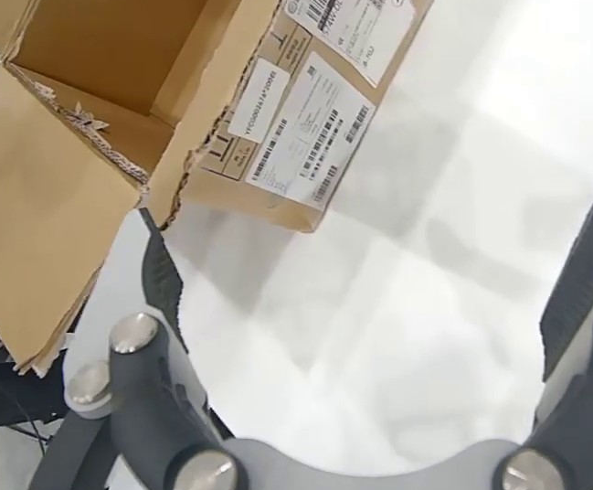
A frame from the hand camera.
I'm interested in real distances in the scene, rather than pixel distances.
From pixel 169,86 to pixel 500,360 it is 442 mm.
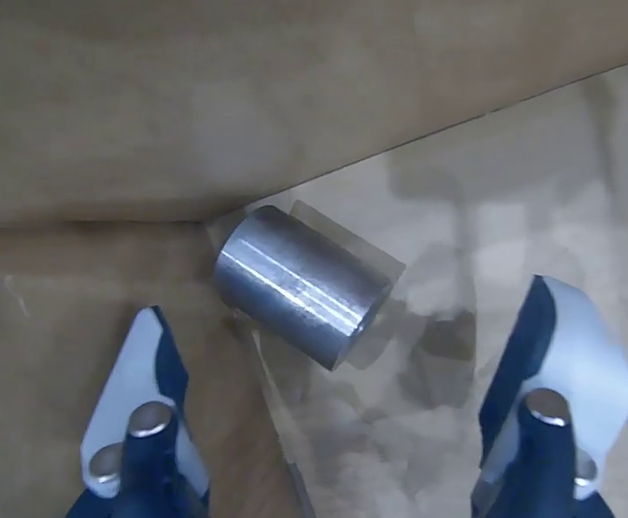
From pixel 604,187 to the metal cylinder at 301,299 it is 116 mm.
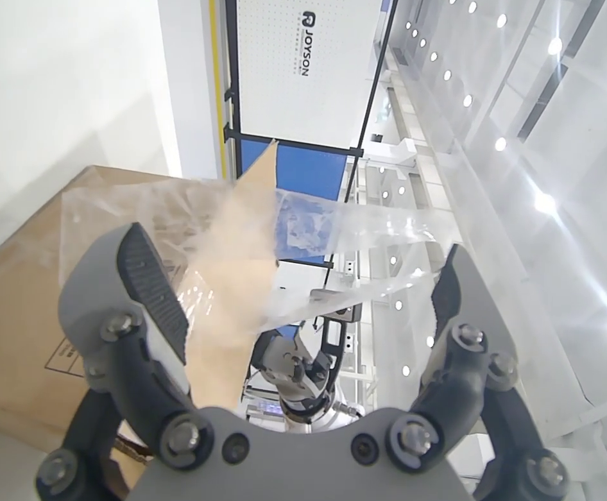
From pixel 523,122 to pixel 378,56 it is 3877 mm.
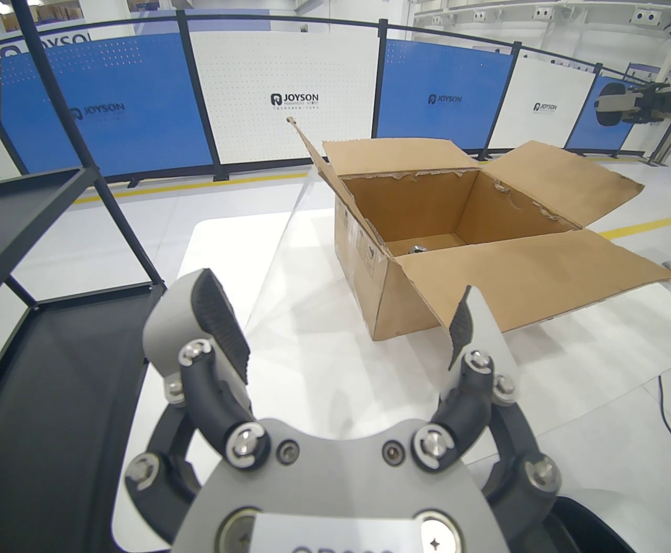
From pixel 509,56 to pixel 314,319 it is 3393 mm.
